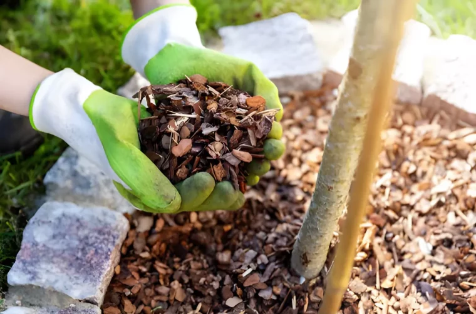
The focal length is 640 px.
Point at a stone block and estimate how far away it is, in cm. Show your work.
Pixel: (70, 250)
Opposite edges: (7, 275), (128, 230)
Size in the image = √((128 − 7)² + (275 − 230)²) = 129 px
Real size ≈ 12.7 cm
Depth = focal length × real size ÷ size in the image = 640 × 12.7 ÷ 129 = 63.0 cm
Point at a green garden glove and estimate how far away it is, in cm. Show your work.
Pixel: (183, 57)
Opposite edges: (155, 10), (257, 181)
Size in the image = √((257 − 155)² + (181 − 10)²) = 199 px
Real size ≈ 21.0 cm
Depth = focal length × real size ÷ size in the image = 640 × 21.0 ÷ 199 = 67.5 cm
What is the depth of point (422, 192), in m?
0.698
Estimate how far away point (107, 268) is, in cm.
62.8
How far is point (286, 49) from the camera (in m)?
0.858
